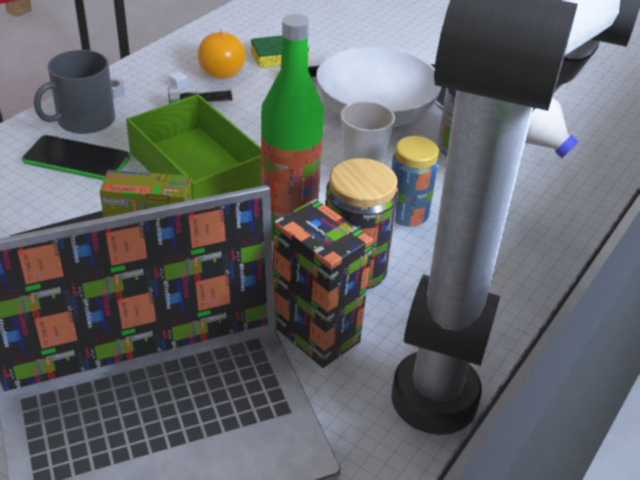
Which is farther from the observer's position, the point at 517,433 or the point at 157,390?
the point at 157,390

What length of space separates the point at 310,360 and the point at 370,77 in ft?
1.999

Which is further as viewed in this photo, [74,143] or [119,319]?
[74,143]

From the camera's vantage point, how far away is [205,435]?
33.96 inches

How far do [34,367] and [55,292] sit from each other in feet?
0.314

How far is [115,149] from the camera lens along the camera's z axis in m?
1.233

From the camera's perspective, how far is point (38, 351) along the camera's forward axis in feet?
2.856

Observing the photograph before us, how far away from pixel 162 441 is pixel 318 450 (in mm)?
159

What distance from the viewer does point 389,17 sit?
1612mm

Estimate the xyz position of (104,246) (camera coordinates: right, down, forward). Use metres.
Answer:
(-0.214, 0.006, 0.834)

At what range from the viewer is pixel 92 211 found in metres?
1.138

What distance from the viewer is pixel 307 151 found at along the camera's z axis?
101.6cm

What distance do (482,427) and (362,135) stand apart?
32.77 inches

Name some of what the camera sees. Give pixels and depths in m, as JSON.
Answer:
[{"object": "cup", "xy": [363, 138], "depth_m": 1.157}, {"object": "bowl", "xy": [379, 81], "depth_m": 1.402}]

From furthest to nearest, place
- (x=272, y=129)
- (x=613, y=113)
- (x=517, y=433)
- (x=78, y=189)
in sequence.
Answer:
(x=613, y=113) → (x=78, y=189) → (x=272, y=129) → (x=517, y=433)

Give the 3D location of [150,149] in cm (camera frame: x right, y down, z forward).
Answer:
(-23.6, -12.6, 117.2)

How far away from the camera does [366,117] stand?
1214 millimetres

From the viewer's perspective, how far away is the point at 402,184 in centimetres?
109.8
